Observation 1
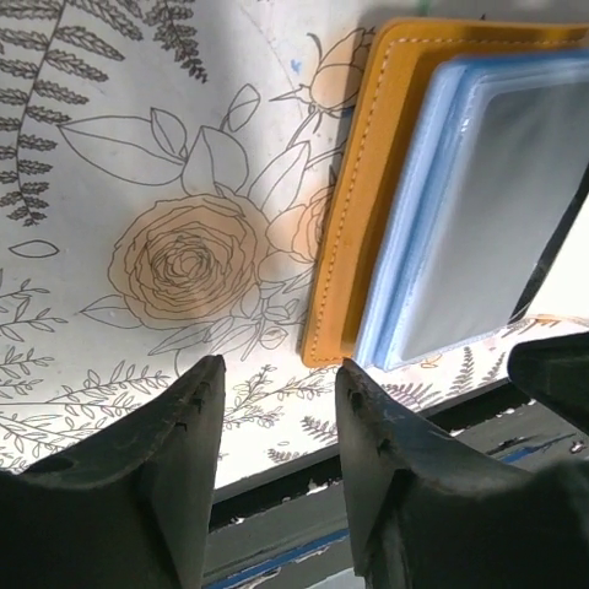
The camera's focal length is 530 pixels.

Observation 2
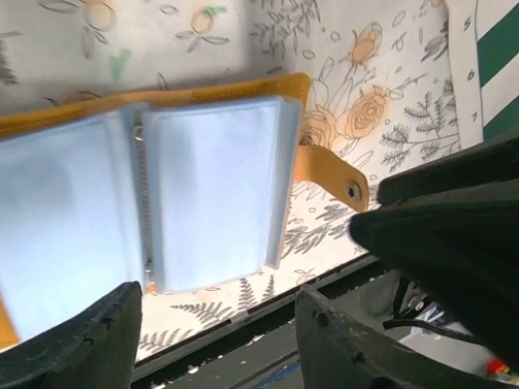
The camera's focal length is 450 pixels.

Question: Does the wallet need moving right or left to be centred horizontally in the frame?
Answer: right

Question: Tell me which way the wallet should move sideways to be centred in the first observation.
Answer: left

